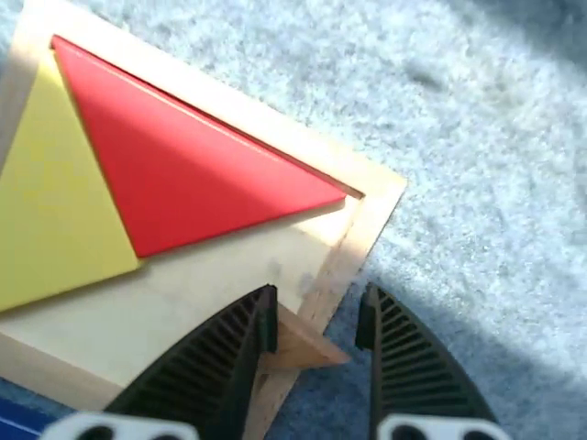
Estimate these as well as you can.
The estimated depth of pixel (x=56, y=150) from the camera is 4.9 inches.
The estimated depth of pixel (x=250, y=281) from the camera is 5.5 inches.
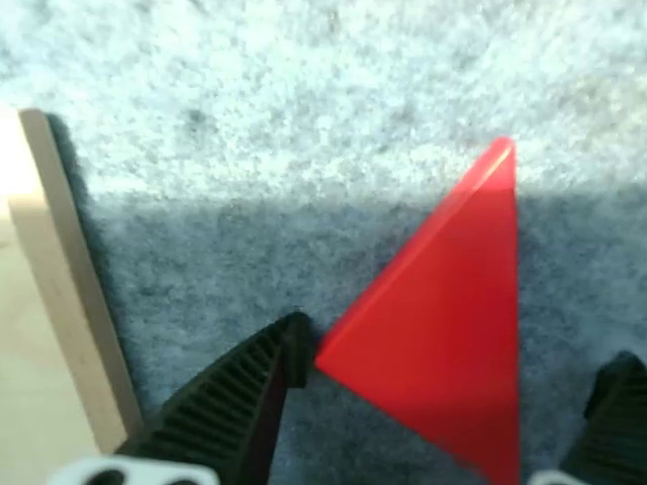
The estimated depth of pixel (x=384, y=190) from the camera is 4.1 inches.
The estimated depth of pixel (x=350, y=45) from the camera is 3.7 inches.
